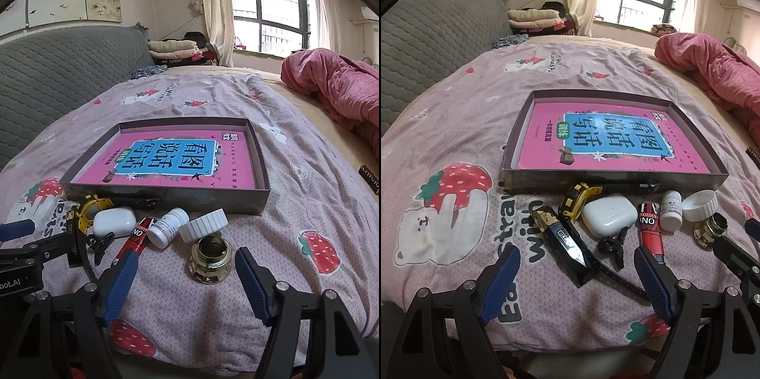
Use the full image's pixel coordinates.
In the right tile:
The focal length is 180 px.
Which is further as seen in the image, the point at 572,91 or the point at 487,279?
the point at 572,91

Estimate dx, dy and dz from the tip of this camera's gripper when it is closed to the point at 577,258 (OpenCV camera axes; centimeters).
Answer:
(0.0, 1.8, 2.1)

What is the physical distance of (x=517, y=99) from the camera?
34.2 cm

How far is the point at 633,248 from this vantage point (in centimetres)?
16.9

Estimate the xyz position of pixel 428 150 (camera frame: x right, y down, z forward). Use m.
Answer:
(-0.251, -0.073, 0.239)

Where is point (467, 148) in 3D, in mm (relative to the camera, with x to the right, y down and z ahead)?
(-161, -65, 245)

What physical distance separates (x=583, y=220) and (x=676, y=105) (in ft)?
1.068

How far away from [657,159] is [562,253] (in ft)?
0.613

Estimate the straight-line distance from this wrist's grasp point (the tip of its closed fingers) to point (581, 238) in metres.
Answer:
0.034

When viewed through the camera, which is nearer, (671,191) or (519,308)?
(519,308)

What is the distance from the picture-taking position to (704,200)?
6.92 inches

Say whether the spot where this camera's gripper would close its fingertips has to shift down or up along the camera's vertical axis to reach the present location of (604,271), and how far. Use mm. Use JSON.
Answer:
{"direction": "down", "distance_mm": 34}

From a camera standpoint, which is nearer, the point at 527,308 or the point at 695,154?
the point at 527,308

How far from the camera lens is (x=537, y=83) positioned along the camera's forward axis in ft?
1.305

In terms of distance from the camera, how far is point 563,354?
0.125m

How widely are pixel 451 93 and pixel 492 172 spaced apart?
0.389 m

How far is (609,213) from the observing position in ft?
0.596

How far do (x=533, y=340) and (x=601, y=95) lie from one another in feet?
1.314

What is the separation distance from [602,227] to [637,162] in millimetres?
111

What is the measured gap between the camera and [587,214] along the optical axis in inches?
7.28

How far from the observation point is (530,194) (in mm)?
196

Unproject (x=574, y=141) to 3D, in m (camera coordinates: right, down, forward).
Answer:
(0.005, -0.069, 0.253)

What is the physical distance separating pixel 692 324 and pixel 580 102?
1.214 ft

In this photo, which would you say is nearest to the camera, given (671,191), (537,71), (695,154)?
(671,191)

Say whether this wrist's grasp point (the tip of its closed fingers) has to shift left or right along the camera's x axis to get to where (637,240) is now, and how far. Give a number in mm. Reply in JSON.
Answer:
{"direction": "right", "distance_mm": 65}

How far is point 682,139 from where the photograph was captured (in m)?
0.274

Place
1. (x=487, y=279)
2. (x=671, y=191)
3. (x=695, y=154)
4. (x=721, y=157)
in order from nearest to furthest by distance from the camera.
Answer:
(x=487, y=279)
(x=671, y=191)
(x=695, y=154)
(x=721, y=157)
